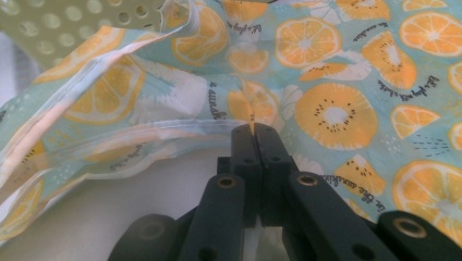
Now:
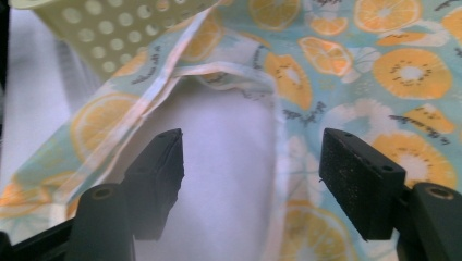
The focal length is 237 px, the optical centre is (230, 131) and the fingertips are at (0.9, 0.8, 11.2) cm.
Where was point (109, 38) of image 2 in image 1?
[57, 33]
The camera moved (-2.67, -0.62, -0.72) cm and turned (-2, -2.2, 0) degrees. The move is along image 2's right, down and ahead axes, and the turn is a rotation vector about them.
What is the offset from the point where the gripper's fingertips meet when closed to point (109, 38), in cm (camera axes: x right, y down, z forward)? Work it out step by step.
Same point in image 1: (57, 33)
Lens distortion: small
Without the rotation = (57, 33) rotated by (2, 2.2, 0) degrees = (68, 26)
Shift in x = 68 - 109 = -41 px
Pixels from centre = 68 - 230 = -162 px
Depth = (focal length * move right - pixels from centre * move ahead) / shift = (237 * (-2.67) - (-162) * (-0.72)) / (-41) = (-632.79 - 116.64) / (-41) = -749.43 / (-41) = 18.3 cm
Right of the camera = (x - centre x) * depth / focal length = (109 - 230) * 18.3 / 237 = -9.3 cm
Down from the camera = (y - centre y) * depth / focal length = (38 - 131) * 18.3 / 237 = -7.2 cm
Offset = (right, down, depth) - fingertips = (-9.3, -7.2, 18.3) - (0.9, 0.8, 11.2) = (-10.2, -8.0, 7.1) cm
Is that point where the fingertips would close? no
